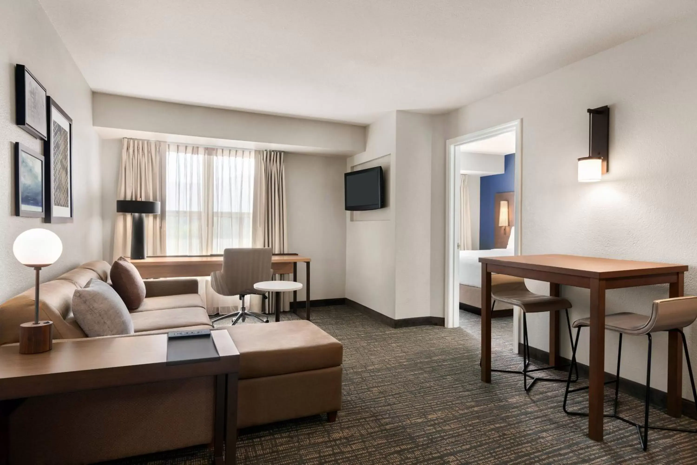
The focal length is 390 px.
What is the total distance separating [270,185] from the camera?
520 centimetres

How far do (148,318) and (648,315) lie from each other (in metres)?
3.43

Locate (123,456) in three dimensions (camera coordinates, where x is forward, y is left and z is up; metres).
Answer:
(1.74, 1.00, -0.99)

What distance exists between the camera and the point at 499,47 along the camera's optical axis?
281 cm

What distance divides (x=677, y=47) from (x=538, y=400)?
94.2 inches

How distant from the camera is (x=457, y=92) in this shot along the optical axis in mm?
3770

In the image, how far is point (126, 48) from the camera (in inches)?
115

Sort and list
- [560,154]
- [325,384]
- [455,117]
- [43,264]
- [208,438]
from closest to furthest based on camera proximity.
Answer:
[43,264]
[208,438]
[325,384]
[560,154]
[455,117]

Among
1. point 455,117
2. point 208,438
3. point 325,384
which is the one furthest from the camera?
point 455,117

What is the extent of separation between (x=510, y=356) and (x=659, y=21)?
8.73 feet

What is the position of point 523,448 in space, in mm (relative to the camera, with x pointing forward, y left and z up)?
(2018, -899, -1107)

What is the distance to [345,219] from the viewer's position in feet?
18.9

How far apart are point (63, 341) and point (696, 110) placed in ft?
11.9

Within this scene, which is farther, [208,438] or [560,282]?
[560,282]

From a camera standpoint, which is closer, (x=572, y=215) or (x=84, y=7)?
(x=84, y=7)

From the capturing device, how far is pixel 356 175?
519 cm

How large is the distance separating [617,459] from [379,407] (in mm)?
1250

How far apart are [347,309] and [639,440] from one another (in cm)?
362

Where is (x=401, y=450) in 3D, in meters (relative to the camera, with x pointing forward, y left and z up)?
(2.00, -0.27, -1.11)

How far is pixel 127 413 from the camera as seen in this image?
1.72 m

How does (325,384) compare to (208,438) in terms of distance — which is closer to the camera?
(208,438)

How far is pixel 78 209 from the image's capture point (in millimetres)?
3291

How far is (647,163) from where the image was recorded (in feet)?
8.58
